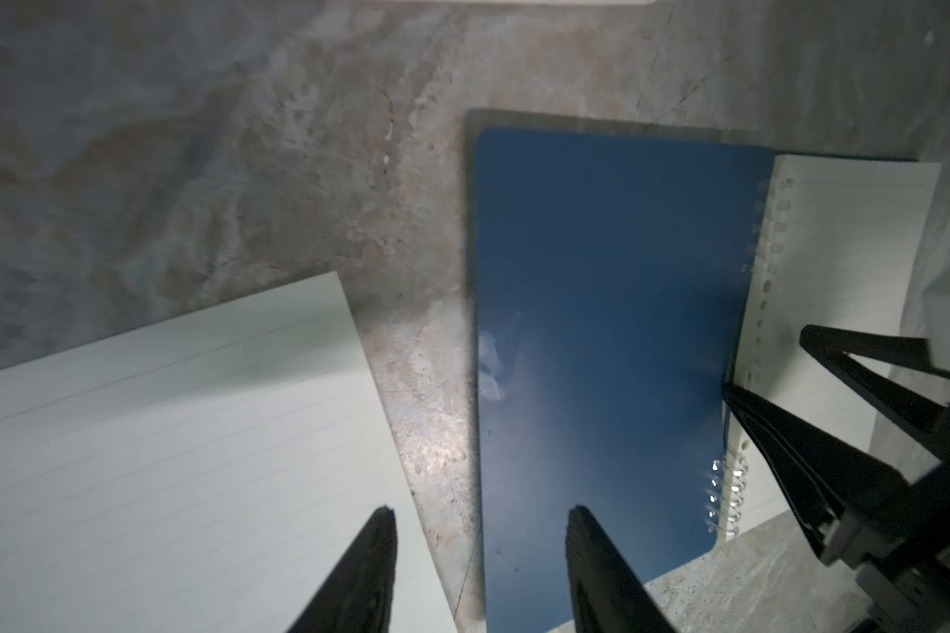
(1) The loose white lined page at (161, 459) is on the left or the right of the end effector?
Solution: left
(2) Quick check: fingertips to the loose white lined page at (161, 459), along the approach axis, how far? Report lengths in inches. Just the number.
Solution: 1.0
